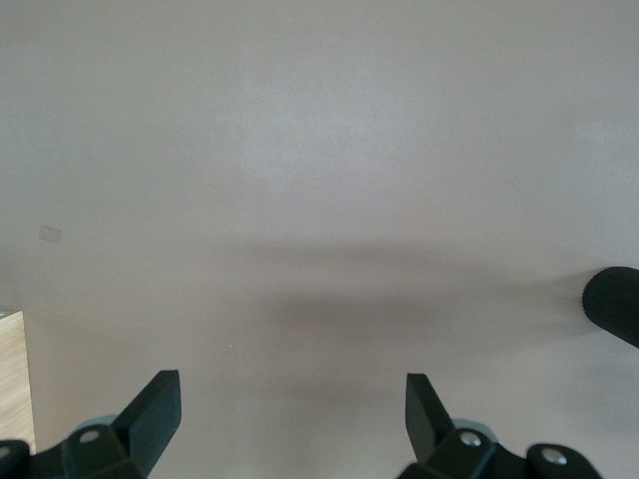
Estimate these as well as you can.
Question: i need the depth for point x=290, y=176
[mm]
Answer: 533mm

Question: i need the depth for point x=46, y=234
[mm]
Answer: 547mm

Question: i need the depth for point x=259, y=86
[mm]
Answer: 514mm

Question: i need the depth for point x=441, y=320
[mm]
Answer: 563mm

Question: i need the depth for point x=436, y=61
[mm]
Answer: 507mm

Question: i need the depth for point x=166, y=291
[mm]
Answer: 558mm

